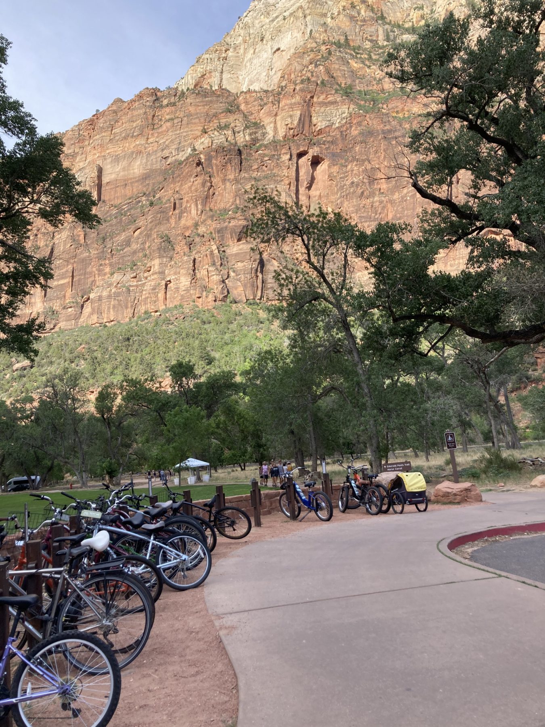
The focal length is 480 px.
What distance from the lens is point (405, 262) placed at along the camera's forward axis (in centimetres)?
1570

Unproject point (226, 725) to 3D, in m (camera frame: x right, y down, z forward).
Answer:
(-0.26, 2.07, 2.76)

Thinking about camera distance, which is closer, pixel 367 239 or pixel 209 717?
pixel 209 717

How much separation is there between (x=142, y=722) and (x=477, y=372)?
99.8 ft

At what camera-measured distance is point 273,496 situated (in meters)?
13.1

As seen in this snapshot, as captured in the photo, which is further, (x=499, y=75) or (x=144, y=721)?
(x=499, y=75)

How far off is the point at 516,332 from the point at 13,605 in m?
16.5

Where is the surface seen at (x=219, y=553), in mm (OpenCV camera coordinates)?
(-887, 3191, 8133)

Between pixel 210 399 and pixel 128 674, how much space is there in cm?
5260

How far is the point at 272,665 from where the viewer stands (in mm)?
3439

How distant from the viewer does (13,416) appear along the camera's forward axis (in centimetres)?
5534

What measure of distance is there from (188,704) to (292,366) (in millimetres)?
25127

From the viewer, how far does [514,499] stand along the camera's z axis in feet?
42.9

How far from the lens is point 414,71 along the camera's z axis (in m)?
15.6

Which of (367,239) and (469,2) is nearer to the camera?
(367,239)

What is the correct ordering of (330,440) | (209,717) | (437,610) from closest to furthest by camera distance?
(209,717) < (437,610) < (330,440)

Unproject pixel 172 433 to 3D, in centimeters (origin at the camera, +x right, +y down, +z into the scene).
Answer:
(-749, 527, 3634)

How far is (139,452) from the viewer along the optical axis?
54062 mm

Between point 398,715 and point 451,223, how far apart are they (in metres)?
17.6

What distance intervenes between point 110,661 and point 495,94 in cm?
1772

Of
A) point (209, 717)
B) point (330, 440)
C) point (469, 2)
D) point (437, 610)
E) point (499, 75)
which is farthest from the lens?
point (330, 440)

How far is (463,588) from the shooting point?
4.96 meters

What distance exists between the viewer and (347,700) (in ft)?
9.43
